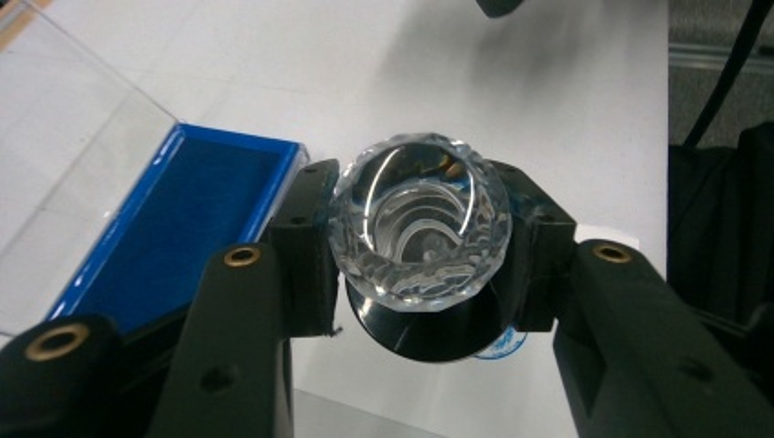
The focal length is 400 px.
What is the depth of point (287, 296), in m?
0.08
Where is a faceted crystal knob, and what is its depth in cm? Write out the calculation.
Position in the image: (420, 208)
Edges: (419, 134), (419, 311)
Span in pixels = 311 - 134 = 177 px
True span: about 4.1 cm
Depth = focal length * true span / span in pixels = 400 * 4.1 / 177 = 9.3 cm
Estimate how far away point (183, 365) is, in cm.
5.3
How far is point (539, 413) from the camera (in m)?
0.16
